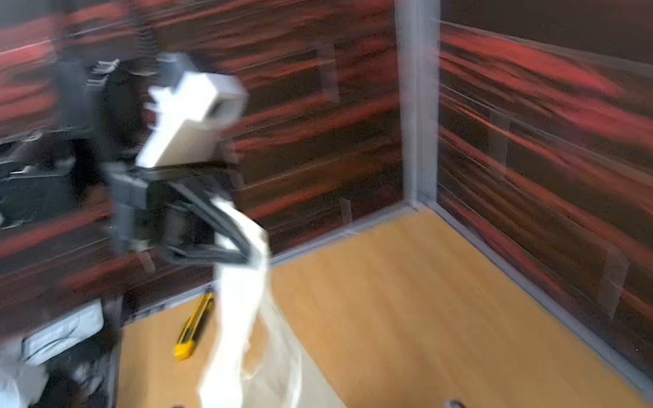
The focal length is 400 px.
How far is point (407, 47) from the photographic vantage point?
817 mm

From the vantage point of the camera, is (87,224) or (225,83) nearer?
(225,83)

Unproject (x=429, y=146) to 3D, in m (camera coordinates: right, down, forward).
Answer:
(0.233, -0.123, 0.910)

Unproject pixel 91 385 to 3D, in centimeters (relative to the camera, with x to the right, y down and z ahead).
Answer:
(-40.4, 29.2, 66.5)

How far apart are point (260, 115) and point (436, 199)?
0.467 meters

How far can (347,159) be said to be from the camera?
35.06 inches

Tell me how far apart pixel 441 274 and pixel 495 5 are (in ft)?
1.433

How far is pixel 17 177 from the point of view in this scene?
1.060 feet

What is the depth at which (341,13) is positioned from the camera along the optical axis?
74.2 centimetres

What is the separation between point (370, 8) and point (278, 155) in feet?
1.058

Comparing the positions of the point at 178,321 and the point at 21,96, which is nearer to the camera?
the point at 21,96

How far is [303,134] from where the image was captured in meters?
0.824

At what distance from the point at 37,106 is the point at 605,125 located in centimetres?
82.3

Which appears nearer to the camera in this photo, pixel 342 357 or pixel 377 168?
pixel 342 357

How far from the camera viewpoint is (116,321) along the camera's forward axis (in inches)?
30.72

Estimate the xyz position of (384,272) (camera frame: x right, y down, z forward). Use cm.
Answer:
(11.4, 12.6, 78.8)

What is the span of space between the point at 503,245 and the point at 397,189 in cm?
29.0

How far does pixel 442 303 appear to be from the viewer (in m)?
0.708

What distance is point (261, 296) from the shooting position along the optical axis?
0.922ft

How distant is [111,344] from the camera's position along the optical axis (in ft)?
2.399

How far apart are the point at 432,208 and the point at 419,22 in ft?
1.274

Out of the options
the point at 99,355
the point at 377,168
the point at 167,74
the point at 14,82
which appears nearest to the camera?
the point at 167,74

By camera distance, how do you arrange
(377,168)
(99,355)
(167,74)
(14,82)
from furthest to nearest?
(377,168) → (99,355) → (14,82) → (167,74)
